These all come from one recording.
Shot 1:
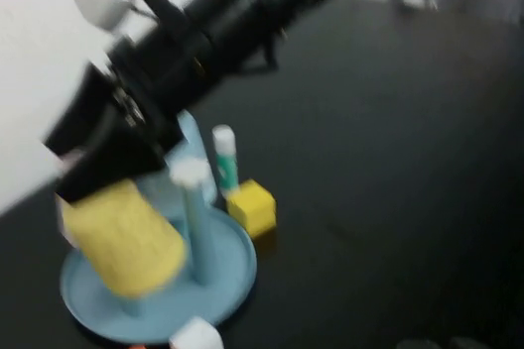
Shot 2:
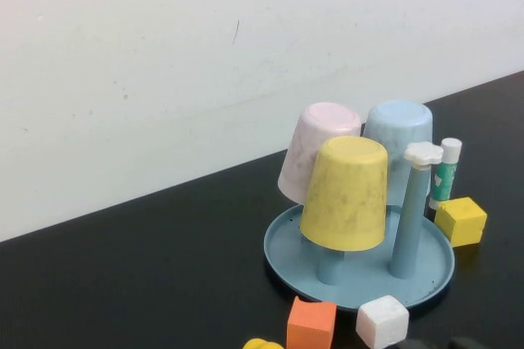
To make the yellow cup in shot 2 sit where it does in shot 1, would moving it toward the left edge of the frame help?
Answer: yes
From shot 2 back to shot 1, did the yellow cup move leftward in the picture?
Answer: yes
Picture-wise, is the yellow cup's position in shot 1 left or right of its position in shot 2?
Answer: left
